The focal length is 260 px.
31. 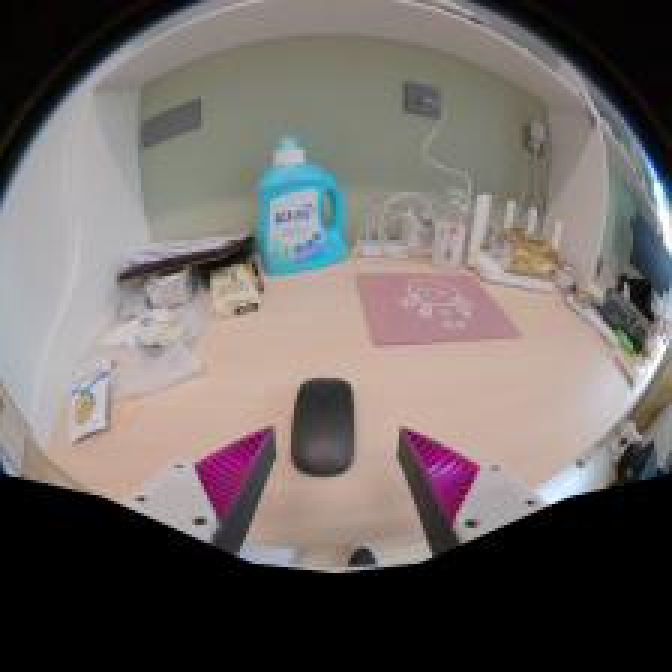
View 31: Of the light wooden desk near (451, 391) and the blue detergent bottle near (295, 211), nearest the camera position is the light wooden desk.
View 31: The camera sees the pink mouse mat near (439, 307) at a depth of 41.4 centimetres.
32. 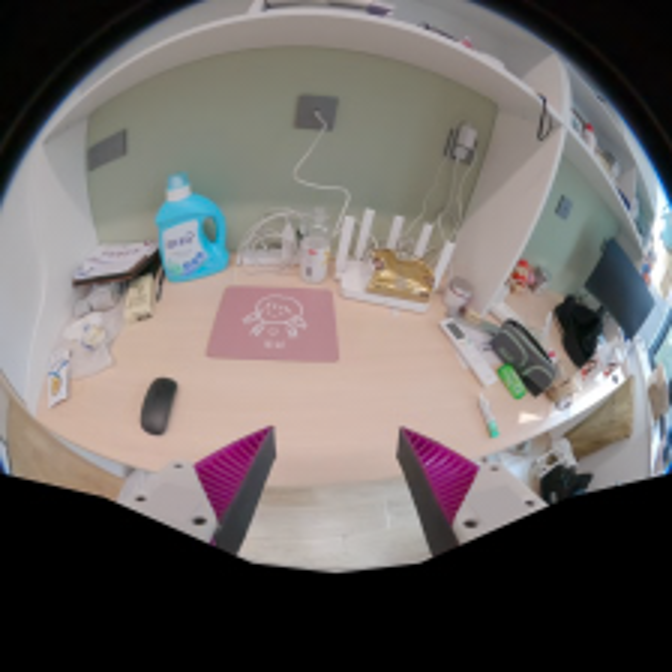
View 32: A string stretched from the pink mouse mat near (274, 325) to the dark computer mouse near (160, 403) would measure 27.9 centimetres.
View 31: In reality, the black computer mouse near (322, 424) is 5.4 centimetres wide.
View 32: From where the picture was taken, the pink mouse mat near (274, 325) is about 53.4 centimetres away.
